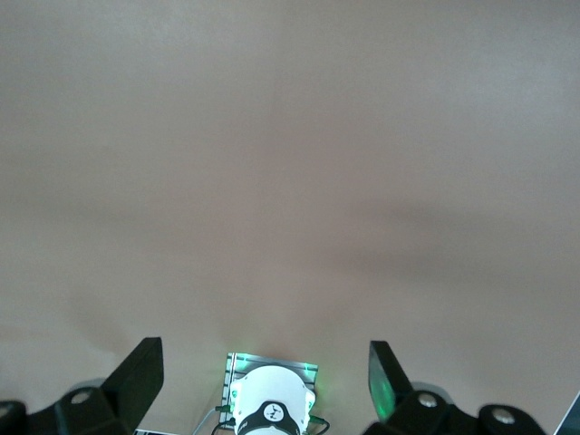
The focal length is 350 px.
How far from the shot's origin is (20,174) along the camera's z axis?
624 millimetres

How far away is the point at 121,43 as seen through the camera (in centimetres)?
55.0

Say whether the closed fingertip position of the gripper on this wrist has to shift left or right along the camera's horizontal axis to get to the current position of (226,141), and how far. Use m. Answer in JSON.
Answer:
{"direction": "left", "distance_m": 0.102}

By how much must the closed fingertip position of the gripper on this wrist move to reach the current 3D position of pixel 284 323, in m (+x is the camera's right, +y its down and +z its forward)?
(-0.006, 0.153, 0.551)

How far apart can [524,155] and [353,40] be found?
0.35m

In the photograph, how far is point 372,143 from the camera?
0.59 meters

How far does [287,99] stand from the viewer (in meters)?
0.57

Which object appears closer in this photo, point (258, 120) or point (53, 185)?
point (258, 120)

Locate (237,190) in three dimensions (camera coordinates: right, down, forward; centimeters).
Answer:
(-9.7, -5.0, 62.5)

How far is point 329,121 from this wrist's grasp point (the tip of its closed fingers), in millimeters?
479

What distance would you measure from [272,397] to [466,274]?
17.42 inches

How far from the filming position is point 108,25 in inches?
21.32

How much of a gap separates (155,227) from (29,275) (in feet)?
0.95

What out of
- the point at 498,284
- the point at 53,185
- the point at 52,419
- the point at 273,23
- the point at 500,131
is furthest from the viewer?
the point at 498,284

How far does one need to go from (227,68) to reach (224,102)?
0.05 metres

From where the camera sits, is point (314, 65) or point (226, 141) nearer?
point (314, 65)

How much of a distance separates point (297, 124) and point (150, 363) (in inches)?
19.71

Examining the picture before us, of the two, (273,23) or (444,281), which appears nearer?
(273,23)

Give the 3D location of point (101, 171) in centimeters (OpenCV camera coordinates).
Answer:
(-34.0, -8.4, 61.9)

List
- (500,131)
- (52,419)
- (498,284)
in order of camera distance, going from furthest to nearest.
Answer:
(498,284) > (500,131) > (52,419)

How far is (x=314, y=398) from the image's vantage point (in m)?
0.77

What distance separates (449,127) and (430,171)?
0.08 meters

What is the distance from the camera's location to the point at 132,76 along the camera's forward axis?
56.5 cm

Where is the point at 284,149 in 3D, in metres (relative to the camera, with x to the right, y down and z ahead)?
(-0.014, -0.118, 0.599)

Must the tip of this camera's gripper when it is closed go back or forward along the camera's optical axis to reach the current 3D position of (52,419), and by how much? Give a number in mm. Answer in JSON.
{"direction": "back", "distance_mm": 64}

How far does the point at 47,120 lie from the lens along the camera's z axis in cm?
59.1

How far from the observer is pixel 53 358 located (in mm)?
759
